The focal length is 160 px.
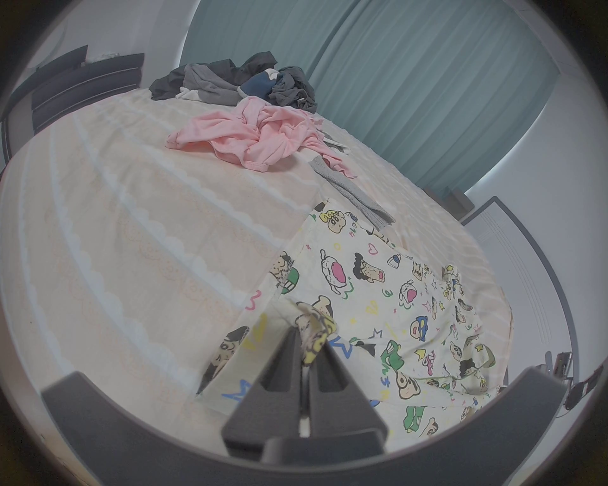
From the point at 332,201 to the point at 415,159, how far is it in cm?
140.6

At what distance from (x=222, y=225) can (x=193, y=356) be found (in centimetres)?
13.0

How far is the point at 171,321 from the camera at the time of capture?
9.9 centimetres

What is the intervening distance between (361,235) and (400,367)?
7.87 inches

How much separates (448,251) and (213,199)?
788 millimetres

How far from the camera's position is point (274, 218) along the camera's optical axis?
8.25 inches

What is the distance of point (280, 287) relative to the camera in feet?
0.499

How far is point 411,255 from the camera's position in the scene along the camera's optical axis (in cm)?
30.0

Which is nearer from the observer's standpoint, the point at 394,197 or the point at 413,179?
the point at 394,197

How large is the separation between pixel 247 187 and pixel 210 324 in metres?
0.181

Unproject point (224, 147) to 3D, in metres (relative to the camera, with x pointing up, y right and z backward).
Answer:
(0.148, -0.123, -0.218)

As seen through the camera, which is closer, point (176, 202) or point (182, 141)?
point (176, 202)

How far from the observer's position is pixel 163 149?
185 mm

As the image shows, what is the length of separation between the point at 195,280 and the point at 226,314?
40mm

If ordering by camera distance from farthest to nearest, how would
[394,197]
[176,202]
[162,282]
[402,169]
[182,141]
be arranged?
[402,169] > [394,197] > [182,141] > [176,202] > [162,282]

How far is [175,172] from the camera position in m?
0.176

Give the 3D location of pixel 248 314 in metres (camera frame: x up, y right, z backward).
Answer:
(-0.060, -0.046, -0.126)

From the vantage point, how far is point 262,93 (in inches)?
14.12

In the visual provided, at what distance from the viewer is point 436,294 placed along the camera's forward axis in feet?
0.966

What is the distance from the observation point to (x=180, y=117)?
255mm

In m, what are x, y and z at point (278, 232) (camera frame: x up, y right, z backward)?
(0.013, -0.031, -0.200)

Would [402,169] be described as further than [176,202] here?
Yes

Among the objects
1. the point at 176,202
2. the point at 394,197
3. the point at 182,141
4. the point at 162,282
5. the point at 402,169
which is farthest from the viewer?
the point at 402,169
